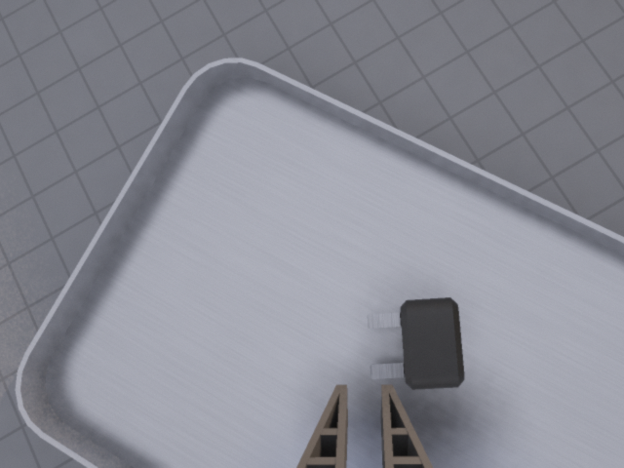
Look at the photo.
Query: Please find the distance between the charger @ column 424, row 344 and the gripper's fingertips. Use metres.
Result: 0.095 m
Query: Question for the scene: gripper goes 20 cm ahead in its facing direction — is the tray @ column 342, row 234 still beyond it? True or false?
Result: false
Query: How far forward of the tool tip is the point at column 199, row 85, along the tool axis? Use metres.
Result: 0.175 m
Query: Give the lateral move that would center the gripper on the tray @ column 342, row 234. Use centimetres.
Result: 1.0 cm to the left
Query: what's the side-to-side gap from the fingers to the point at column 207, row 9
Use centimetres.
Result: 8.5 cm to the left
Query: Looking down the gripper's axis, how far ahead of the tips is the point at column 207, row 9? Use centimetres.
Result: 21.7 cm
